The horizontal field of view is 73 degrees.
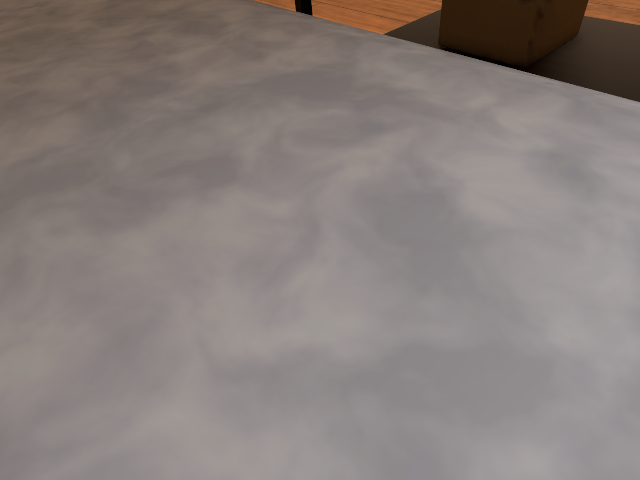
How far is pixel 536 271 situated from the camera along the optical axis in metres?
0.156

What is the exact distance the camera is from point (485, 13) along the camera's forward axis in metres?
0.869

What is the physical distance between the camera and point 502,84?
264mm

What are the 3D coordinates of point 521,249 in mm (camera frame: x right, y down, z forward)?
(77, 4, 165)

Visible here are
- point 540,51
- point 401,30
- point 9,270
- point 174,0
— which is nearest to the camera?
point 9,270

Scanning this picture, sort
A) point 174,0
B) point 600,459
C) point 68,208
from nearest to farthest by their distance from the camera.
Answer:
point 600,459, point 68,208, point 174,0

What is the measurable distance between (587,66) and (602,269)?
891 mm

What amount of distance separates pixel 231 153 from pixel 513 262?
15.2cm

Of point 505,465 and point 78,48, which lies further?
point 78,48

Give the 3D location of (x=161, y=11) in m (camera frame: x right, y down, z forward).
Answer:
(-0.167, -0.241, 0.453)

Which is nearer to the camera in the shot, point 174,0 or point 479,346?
point 479,346

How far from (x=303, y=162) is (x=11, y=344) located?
0.475 ft

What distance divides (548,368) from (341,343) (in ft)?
0.207

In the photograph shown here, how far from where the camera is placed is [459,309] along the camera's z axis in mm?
147

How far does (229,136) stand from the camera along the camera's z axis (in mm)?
248

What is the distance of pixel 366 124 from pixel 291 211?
0.271 ft

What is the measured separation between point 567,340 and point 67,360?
0.165 metres

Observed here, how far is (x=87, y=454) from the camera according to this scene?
123mm

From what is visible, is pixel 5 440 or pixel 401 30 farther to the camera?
pixel 401 30

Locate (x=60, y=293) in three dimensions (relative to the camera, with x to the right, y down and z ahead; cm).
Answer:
(-10.2, 2.1, 17.0)

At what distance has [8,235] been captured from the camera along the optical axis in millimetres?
200

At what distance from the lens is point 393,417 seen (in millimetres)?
123

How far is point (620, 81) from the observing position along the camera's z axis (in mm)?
795
